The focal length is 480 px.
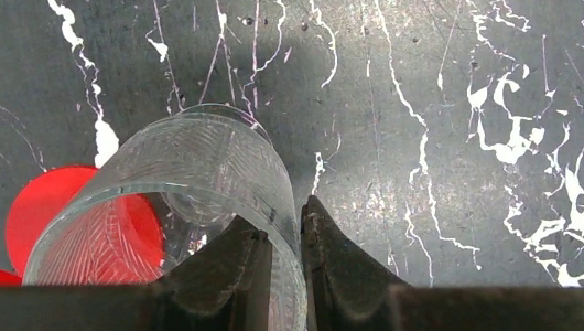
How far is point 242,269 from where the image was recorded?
0.088 metres

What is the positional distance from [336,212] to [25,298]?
201mm

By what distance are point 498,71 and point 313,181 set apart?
9.9 centimetres

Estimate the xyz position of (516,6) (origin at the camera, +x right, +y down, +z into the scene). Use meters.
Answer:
(0.100, -0.071, 0.209)

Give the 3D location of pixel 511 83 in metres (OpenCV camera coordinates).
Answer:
(0.101, -0.038, 0.217)

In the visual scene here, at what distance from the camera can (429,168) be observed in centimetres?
22.5

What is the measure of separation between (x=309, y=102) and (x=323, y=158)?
2.7 centimetres

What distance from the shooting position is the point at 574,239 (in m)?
0.233

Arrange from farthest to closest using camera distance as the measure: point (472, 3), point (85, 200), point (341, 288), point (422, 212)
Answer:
point (422, 212) > point (472, 3) > point (85, 200) > point (341, 288)

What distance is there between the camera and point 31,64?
0.215 metres

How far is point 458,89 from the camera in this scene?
0.713 ft

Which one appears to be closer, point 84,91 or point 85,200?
point 85,200

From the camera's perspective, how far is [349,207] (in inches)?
9.04

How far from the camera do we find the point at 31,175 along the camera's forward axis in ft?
0.742

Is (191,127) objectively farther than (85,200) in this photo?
Yes

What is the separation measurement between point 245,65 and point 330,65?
1.51 inches

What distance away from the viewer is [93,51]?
213 mm

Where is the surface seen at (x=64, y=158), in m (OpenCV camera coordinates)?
(-0.107, -0.003, 0.224)

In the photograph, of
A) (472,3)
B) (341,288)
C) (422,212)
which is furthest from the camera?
(422,212)

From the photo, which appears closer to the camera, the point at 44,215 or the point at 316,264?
the point at 316,264

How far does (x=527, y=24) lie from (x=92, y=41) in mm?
196

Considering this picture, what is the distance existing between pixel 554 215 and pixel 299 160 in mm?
127

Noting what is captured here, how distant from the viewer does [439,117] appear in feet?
0.722
